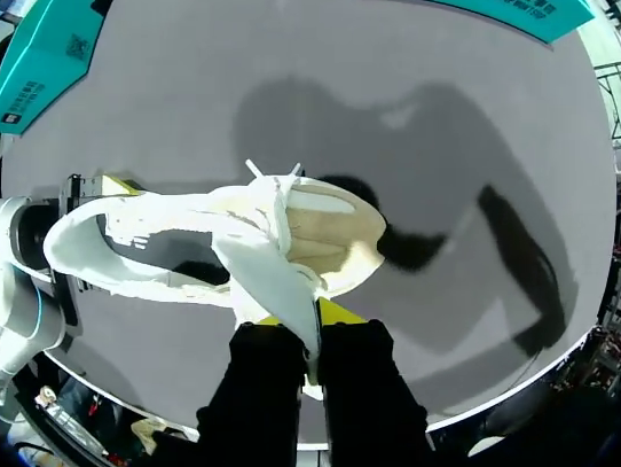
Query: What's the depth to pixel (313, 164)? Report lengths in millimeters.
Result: I'd estimate 208 mm.
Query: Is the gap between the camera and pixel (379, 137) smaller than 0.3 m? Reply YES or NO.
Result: YES
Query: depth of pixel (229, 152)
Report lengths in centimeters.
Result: It's roughly 20.9 cm from the lens.
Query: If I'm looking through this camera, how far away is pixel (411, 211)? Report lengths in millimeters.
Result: 212 mm, roughly.
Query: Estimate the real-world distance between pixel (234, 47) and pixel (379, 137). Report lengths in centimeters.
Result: The distance is about 17.8 cm.
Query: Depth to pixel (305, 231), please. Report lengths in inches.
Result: About 6.2 in from the camera.
